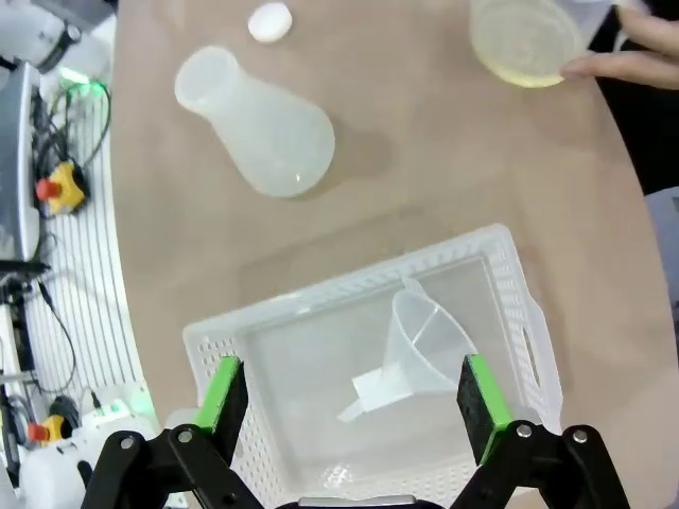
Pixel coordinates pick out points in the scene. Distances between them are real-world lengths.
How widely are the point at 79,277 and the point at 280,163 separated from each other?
574 millimetres

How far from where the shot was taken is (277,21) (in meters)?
0.396

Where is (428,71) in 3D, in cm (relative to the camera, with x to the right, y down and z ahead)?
(8.8, -19.3, 35.4)

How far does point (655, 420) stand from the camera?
0.276m

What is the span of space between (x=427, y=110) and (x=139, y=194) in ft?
1.166

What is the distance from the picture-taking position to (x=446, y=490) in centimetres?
32.7

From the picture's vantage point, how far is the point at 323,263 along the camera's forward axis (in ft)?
1.223

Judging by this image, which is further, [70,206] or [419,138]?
[70,206]

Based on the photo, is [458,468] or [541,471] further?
[458,468]

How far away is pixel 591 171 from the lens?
31.1cm

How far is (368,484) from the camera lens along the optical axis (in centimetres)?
34.7

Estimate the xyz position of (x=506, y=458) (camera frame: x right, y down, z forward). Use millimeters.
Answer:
(40, 48, 80)

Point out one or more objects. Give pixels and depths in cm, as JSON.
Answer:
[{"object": "worktop", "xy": [424, 159], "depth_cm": 35.2}, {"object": "white basket", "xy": [525, 317], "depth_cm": 26.8}, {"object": "flask", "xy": [261, 139], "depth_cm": 29.4}, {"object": "cap", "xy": [270, 21], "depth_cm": 39.9}, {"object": "funnel", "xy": [419, 340], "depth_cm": 34.6}]

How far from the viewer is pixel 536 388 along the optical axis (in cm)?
30.7

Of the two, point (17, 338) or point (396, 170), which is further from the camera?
point (17, 338)

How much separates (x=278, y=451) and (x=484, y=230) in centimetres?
30.1

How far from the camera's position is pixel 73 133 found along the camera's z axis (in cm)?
67.7

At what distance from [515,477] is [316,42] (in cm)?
43.6
